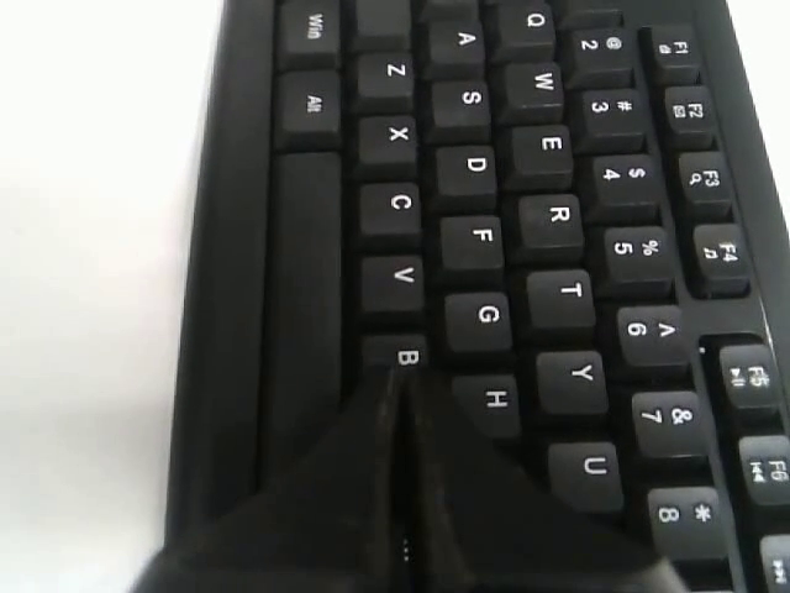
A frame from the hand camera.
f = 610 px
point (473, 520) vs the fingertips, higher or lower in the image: lower
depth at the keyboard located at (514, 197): 14.8 cm
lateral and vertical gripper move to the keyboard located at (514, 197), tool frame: right: 2.8 cm; up: 3.9 cm
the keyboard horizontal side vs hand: right
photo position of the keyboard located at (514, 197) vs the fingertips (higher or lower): higher
